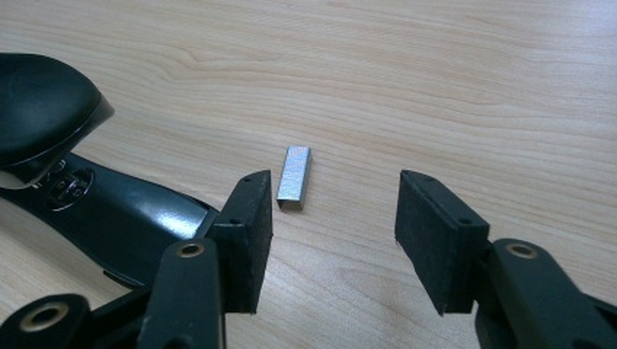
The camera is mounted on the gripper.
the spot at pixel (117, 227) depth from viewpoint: 155 mm
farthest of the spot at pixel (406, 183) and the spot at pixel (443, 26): The spot at pixel (443, 26)
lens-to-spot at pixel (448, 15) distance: 249 mm
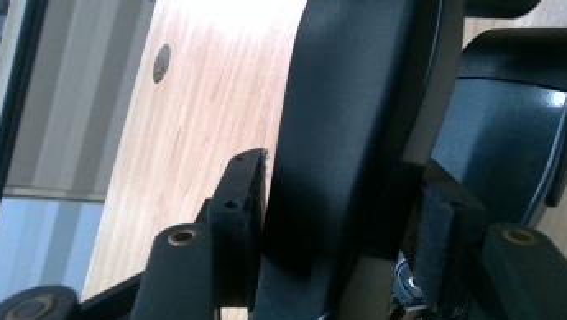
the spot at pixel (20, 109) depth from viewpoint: 960 mm
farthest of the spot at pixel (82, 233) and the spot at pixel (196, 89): The spot at pixel (82, 233)
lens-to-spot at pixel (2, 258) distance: 1230 mm
